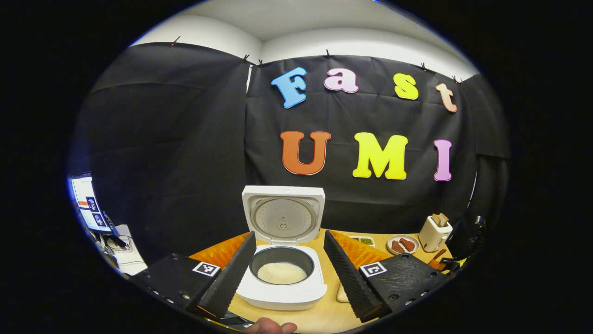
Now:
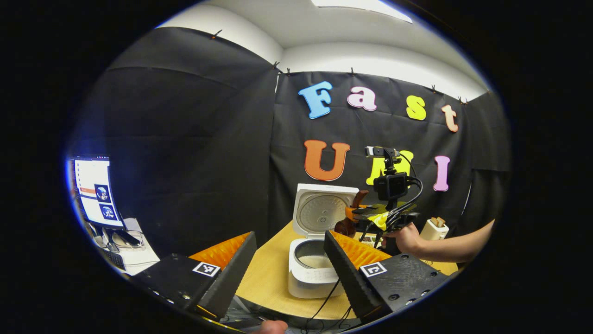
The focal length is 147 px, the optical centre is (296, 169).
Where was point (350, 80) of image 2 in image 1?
[327, 62]
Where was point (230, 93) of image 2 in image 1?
[196, 94]
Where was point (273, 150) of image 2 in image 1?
[248, 145]
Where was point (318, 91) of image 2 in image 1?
[291, 78]
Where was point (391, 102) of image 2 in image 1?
[376, 82]
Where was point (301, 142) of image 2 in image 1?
[277, 135]
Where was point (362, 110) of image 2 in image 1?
[342, 93]
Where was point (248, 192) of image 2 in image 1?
[226, 193]
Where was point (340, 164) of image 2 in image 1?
[321, 156]
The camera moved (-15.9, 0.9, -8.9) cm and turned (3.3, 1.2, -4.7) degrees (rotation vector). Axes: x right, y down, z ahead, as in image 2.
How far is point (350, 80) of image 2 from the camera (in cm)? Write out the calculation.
In image 1: (327, 62)
Lens distortion: too large to triangulate
Depth ≈ 89.4 cm
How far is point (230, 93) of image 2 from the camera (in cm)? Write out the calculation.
In image 1: (196, 94)
Lens distortion: too large to triangulate
Depth ≈ 72.1 cm
